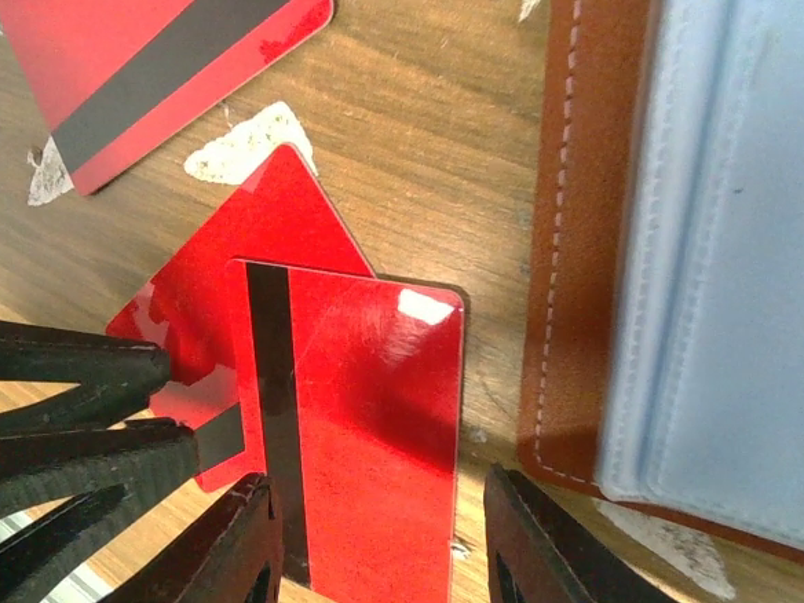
> Is the red credit card near (x=123, y=59) on the gripper's line, within 5 centimeters?
No.
> Is the pocketed red card near (x=348, y=361) on the gripper's line, within 3.5 centimeters?
Yes.
> Depth of the pocketed red card near (x=348, y=361) from the viewer in centimeters?
The pocketed red card near (x=348, y=361) has a depth from the camera of 10.9 centimeters.
> After a 2 centimeters push forward along its pointing axis, is the end effector still shy of the red credit card near (x=123, y=59)?
Yes.
